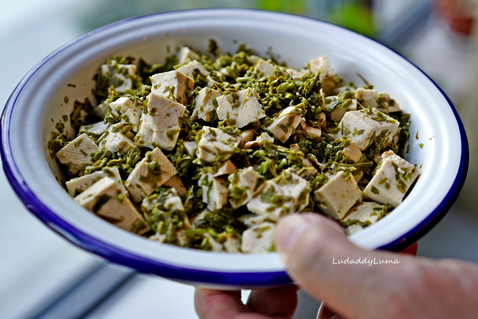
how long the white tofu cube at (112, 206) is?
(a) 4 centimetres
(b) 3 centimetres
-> b
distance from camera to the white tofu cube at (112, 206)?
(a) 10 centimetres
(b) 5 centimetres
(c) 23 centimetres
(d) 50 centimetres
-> c
